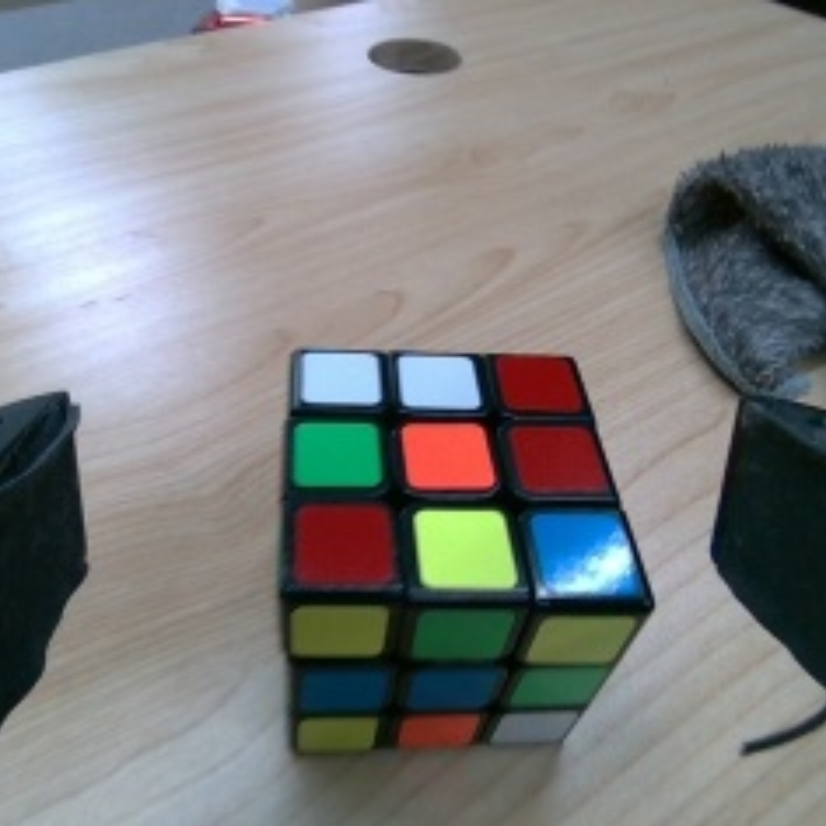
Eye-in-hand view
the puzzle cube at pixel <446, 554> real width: 5 cm
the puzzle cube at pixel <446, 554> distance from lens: 12 cm
